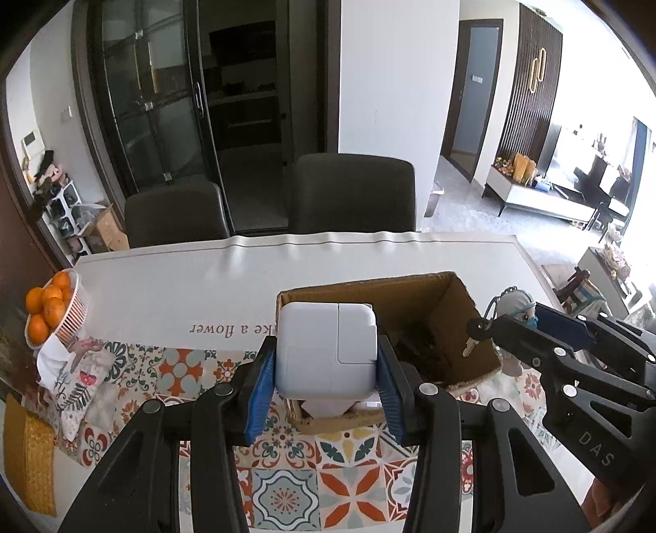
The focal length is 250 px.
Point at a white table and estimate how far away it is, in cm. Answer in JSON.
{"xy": [205, 279], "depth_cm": 50.4}
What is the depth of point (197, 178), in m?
1.379
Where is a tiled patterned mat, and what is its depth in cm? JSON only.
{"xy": [287, 484], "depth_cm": 25.8}
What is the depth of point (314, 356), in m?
0.101
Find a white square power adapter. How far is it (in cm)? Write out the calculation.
Position in the image: (326, 349)
Opposite edges: (276, 351), (377, 353)
Size in the image = √((377 − 276)² + (353 − 351)²) = 101 px
Physical size ≈ 4.3 cm
Distance from the camera = focal length × physical size ÷ size in the image = 250 × 4.3 ÷ 101 = 10.6 cm
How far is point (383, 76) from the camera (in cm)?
91.0
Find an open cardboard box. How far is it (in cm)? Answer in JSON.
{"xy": [435, 295], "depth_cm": 33.6}
